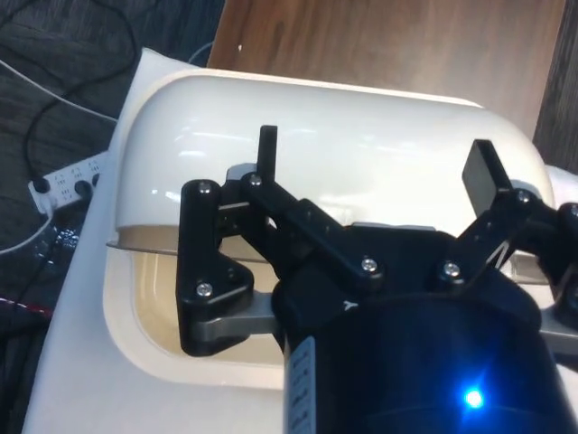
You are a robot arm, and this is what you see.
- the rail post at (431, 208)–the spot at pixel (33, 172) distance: not visible
